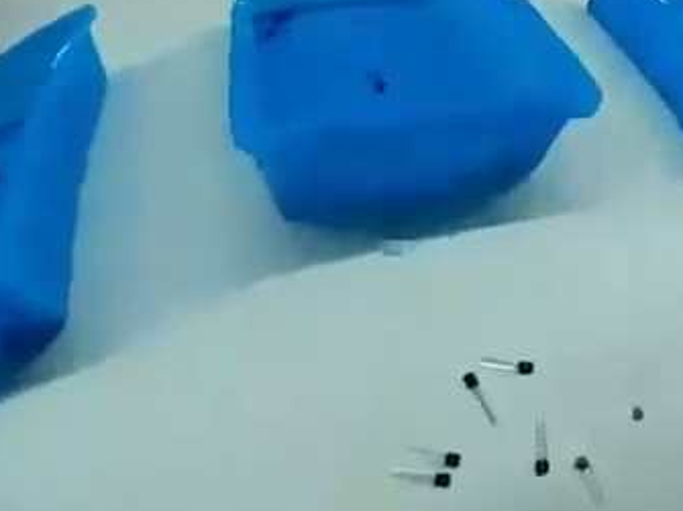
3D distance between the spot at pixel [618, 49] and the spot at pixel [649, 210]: 145 millimeters
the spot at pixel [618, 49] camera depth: 227 millimeters
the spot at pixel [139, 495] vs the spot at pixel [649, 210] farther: The spot at pixel [649, 210]
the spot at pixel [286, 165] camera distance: 132 millimeters
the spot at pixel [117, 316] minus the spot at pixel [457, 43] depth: -55 millimeters
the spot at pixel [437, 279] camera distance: 149 millimeters
